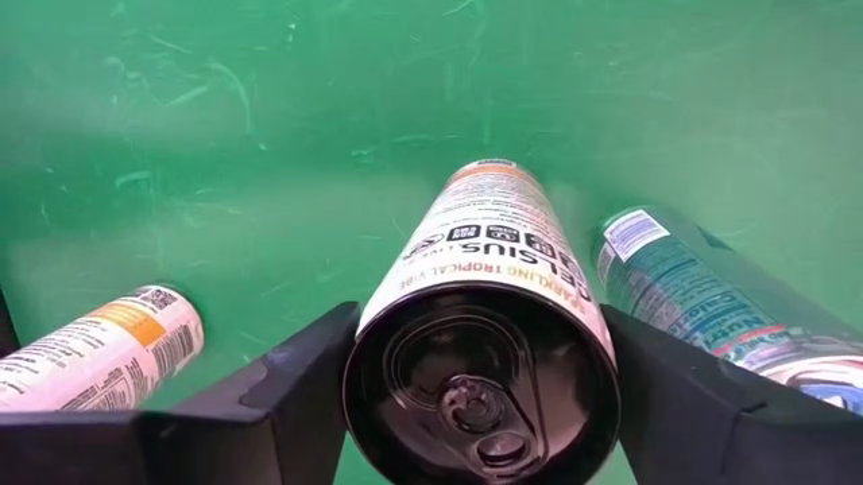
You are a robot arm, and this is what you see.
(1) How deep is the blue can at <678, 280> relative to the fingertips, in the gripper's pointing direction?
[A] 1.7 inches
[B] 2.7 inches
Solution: A
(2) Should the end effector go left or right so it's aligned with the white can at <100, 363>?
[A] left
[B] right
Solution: A
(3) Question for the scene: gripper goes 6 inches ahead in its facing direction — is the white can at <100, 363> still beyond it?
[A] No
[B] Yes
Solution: A
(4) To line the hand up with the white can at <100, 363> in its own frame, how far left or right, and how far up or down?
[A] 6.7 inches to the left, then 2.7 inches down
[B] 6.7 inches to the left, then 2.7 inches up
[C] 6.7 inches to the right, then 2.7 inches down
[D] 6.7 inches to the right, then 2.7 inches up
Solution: A
